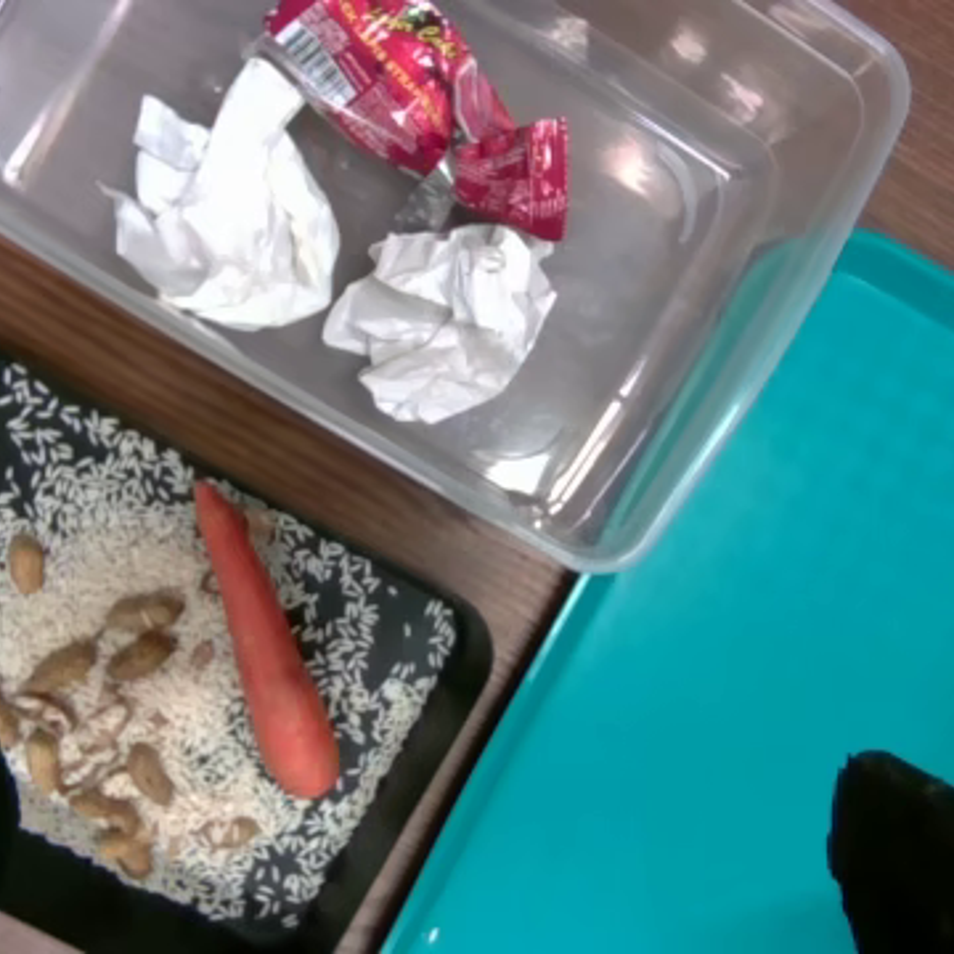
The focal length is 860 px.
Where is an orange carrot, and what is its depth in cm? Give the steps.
Pixel: (292, 719)
Endpoints: (234, 507), (311, 796)
Span in pixels = sqrt((311 - 234)^2 + (796 - 507)^2) = 299 px
Physical span ≈ 11.6 cm
Depth = focal length * physical span / span in pixels = 860 * 11.6 / 299 = 33.4 cm
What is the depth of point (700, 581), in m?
0.363
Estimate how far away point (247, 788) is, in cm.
35.4
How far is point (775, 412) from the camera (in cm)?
36.1
